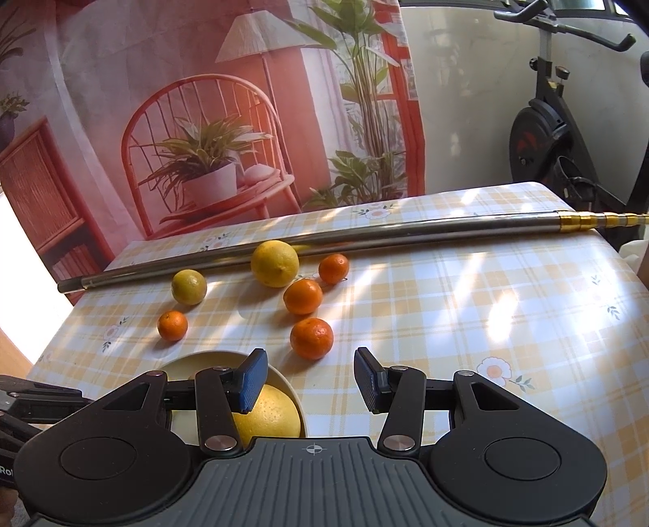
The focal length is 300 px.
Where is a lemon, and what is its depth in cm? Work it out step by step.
Location: (273, 262)
Edges: (252, 256), (298, 271)
Size in the image = √((298 - 252)² + (271 - 256)²) = 48 px
True size ≈ 5.6 cm
Depth = focal length · true size / size in the image = 300 · 5.6 / 48 = 35.0 cm
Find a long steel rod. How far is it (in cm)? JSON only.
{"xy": [447, 229], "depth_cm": 34.0}
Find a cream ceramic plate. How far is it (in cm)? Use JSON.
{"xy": [179, 370], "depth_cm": 26.9}
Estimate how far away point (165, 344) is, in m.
0.334
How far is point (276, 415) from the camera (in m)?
0.180
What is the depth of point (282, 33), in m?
0.568
